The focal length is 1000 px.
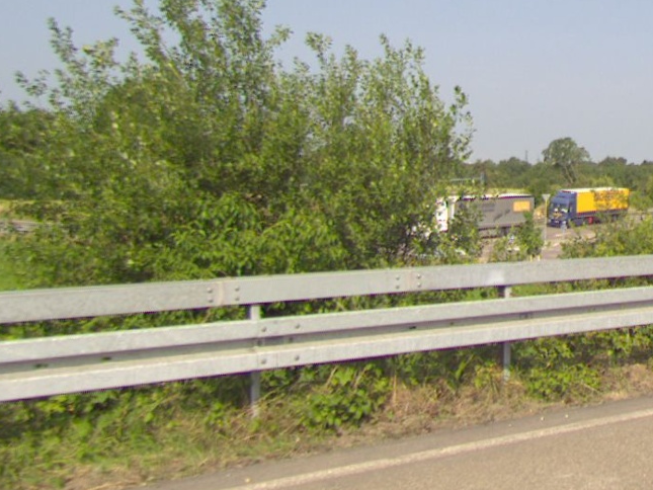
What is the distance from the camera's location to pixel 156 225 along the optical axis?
10.3 meters

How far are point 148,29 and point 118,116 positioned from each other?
0.87 metres

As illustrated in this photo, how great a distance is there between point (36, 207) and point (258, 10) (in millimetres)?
3248

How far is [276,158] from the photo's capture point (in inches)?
426

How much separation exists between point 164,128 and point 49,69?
2.78 m

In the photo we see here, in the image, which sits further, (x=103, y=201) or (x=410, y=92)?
(x=410, y=92)

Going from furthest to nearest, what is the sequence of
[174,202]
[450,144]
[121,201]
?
[450,144]
[121,201]
[174,202]

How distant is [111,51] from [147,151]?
1.00 m

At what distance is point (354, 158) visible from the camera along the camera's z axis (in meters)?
10.5

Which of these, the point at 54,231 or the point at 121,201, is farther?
the point at 54,231

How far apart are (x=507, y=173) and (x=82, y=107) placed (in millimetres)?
4641

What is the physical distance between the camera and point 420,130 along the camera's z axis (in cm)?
1098

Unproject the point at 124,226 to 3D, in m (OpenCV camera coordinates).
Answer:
(-1.92, -0.19, 10.60)

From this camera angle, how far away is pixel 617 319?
25.4 feet

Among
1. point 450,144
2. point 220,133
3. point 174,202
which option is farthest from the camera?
point 220,133

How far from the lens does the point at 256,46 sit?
37.6 feet

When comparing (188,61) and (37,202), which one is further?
(37,202)

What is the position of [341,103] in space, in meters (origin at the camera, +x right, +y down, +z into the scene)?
(0.17, -1.49, 11.17)

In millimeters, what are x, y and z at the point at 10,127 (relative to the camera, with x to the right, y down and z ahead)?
(-3272, -1240, 11732)

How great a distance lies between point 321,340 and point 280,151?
4138mm

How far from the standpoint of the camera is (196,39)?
10403 millimetres

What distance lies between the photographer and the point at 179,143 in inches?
421

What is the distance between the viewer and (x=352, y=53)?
1261 centimetres
